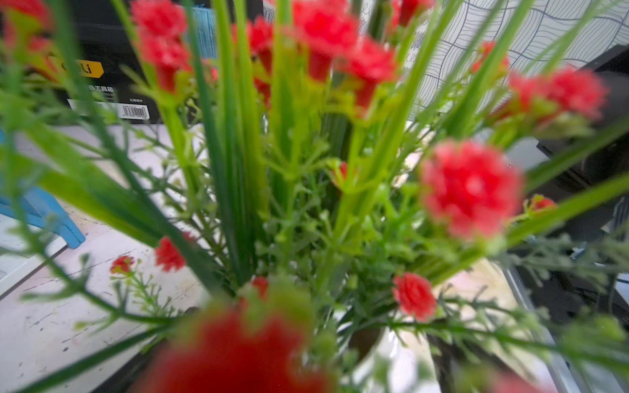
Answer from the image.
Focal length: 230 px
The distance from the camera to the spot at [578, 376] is 16.1cm.
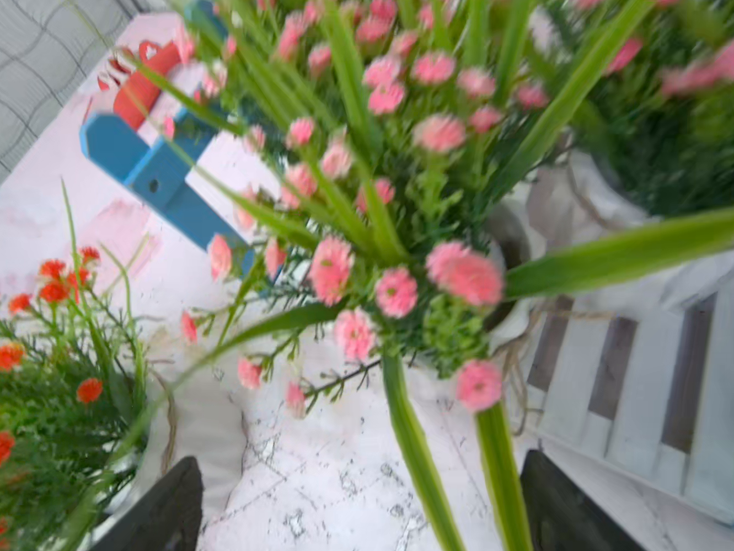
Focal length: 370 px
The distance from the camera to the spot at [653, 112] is 11.6cm.
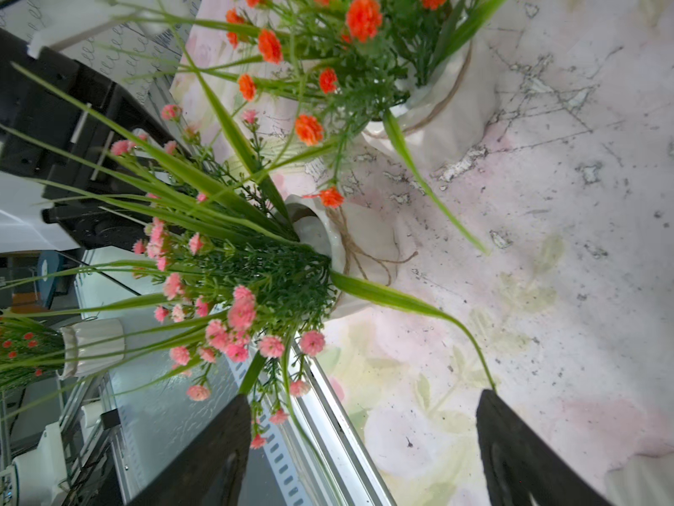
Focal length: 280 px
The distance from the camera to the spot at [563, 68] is 16.8cm.
